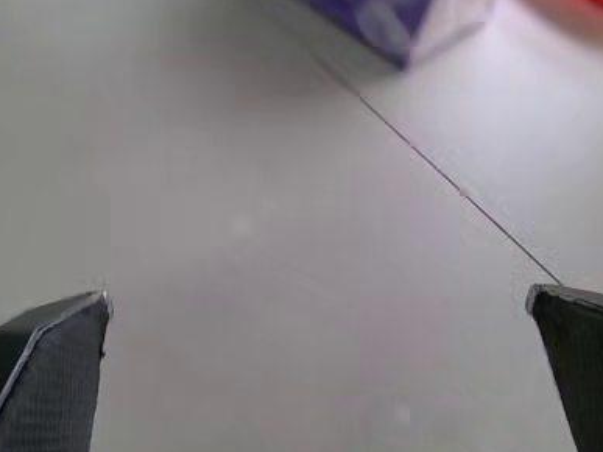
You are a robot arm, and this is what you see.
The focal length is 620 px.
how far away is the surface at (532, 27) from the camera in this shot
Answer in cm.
40.3 centimetres

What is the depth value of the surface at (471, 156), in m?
0.319 metres

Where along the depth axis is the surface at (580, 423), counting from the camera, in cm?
8.7 centimetres

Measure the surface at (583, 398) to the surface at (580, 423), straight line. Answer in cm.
0.4 centimetres

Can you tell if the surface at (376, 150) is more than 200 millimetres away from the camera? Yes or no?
yes

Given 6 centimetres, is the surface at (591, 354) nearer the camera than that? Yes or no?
no

